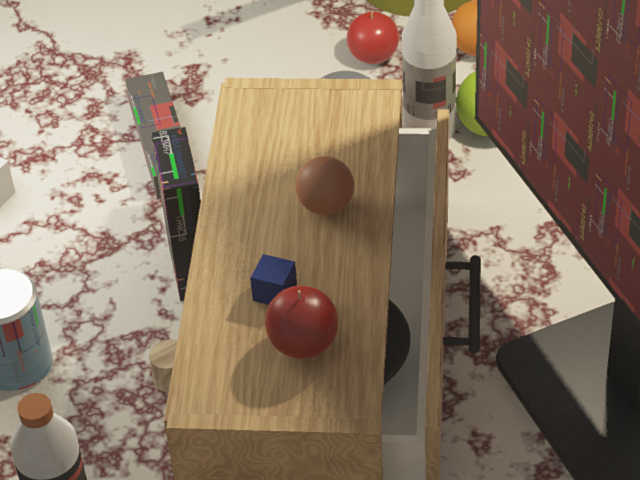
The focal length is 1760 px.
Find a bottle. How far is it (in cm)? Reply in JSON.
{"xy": [45, 443], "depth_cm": 156.7}
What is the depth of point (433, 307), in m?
1.63
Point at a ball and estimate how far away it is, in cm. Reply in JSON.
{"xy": [324, 185], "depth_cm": 165.9}
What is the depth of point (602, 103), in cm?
153.7
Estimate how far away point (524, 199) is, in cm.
194.8
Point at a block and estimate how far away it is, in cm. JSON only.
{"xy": [272, 278], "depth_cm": 160.1}
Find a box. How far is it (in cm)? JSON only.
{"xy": [178, 198], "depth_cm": 175.9}
